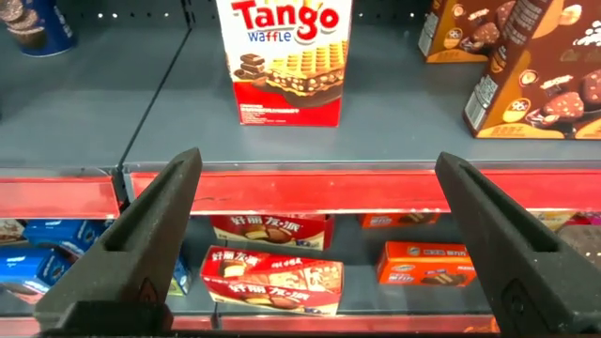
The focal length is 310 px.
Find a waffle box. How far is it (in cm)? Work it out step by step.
Location: (286, 61)
Opposite edges: (227, 63), (346, 63)
Size in pixels = 346 − 227 = 119 px
Actual size ≈ 10.9 cm
Distance = focal length × actual size / size in pixels = 310 × 10.9 / 119 = 28.4 cm
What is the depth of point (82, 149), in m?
0.297
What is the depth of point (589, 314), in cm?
6.1
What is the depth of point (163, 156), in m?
0.293
